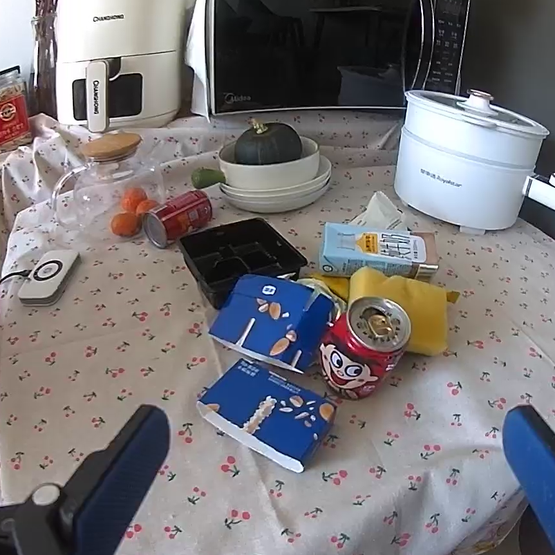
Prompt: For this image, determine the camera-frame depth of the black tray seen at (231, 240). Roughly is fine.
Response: About 470mm.

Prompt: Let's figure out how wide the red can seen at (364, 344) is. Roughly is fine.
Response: It's about 54mm across.

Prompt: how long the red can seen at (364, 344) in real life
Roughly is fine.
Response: around 82mm

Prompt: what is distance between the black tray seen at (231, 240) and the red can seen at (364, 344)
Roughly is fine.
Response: Roughly 272mm in a straight line.

